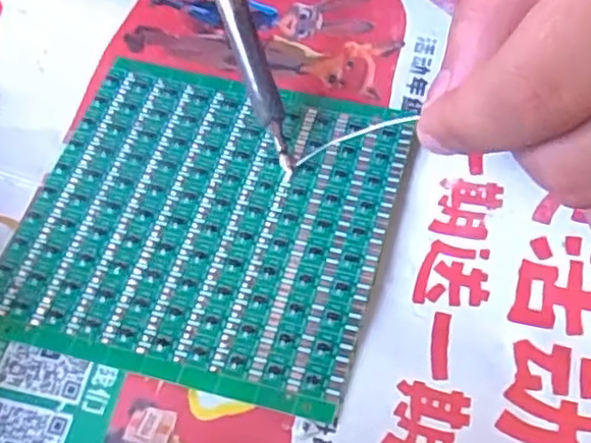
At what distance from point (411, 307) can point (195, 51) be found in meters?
0.113

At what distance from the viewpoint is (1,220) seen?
21.0cm

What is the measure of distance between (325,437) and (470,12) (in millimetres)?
108

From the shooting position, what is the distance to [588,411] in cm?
16.0

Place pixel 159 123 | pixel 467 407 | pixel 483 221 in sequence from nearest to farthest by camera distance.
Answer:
pixel 467 407, pixel 483 221, pixel 159 123

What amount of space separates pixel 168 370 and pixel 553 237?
106mm

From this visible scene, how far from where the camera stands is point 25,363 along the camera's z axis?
18.1cm

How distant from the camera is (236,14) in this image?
0.634ft

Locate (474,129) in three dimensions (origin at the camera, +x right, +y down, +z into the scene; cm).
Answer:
(3.8, -2.0, 14.0)

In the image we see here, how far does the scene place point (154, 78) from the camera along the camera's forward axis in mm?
220

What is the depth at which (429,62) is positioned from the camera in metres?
0.212

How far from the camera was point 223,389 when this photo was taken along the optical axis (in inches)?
6.66

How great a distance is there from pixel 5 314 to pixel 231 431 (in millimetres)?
69

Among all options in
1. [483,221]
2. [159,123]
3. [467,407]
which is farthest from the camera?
[159,123]

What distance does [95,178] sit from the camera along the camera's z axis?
204 millimetres

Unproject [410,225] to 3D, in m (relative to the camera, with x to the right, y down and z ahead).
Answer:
(0.032, 0.001, 0.188)

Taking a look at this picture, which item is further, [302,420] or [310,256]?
[310,256]

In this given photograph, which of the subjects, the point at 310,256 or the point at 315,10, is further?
the point at 315,10

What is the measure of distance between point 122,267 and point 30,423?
0.044 m

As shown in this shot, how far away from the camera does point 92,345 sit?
0.589 feet

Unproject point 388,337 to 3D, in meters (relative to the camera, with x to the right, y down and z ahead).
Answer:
(0.024, 0.030, 0.172)

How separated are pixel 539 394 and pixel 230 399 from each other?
2.99 inches

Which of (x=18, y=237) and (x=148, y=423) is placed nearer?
(x=148, y=423)
